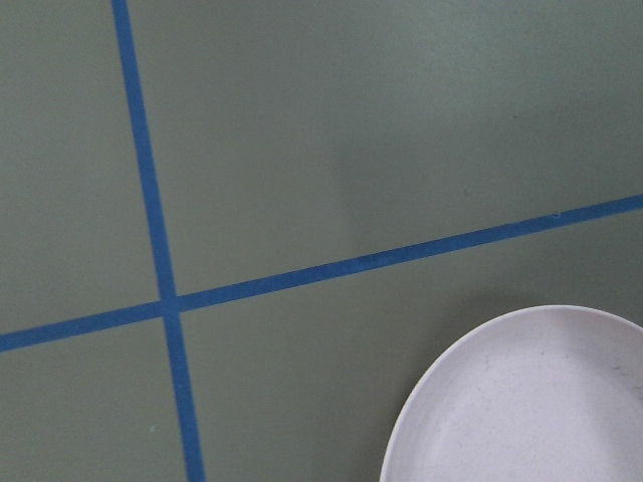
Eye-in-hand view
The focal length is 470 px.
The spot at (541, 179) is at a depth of 329 mm.
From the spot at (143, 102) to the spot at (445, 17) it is 222 mm.
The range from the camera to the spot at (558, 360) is 292 mm.
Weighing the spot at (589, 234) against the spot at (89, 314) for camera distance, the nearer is the spot at (89, 314).
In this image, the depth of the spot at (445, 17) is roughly 340 mm.
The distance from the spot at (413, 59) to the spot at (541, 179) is 123 mm.
